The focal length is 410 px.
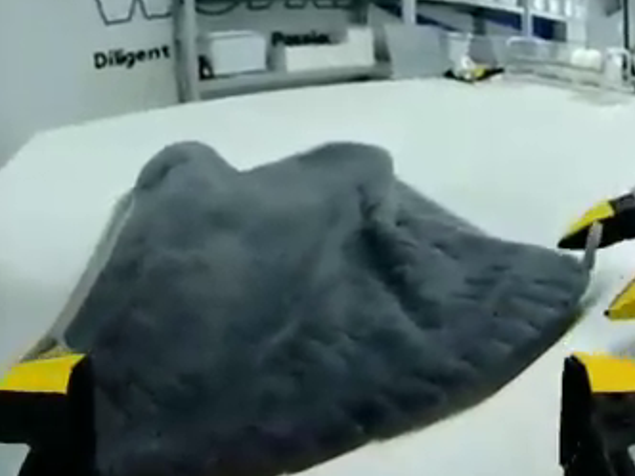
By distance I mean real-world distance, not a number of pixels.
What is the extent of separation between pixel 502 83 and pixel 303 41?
6.438 feet

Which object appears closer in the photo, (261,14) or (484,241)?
(484,241)

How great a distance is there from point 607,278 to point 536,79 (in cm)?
128.2

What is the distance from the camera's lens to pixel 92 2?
78.97 inches

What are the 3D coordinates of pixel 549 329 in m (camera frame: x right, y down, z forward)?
(0.125, 0.053, 0.192)

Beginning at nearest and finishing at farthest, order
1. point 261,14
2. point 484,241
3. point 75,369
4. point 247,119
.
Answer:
1. point 75,369
2. point 484,241
3. point 247,119
4. point 261,14

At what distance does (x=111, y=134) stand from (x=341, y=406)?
0.80 metres

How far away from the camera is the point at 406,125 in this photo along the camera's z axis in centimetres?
69.1

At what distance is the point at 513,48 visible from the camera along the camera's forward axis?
1.24 metres

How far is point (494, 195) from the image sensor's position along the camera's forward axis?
392mm

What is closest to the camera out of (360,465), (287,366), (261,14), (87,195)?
(360,465)

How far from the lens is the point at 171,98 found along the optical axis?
8.306ft

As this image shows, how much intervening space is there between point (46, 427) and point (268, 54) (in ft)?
9.70

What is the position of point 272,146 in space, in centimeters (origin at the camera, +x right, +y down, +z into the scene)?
(-6.8, -13.6, 59.4)

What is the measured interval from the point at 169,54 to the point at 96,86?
0.54 metres

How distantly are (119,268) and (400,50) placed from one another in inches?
95.04

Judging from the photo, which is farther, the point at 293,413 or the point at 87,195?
the point at 87,195

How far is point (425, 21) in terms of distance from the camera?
3.19 meters

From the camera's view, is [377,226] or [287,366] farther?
[377,226]

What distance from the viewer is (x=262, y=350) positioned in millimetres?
205

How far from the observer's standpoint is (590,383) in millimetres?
79

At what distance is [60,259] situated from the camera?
0.31 meters

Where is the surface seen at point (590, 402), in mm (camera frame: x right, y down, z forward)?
(62, 41, 74)
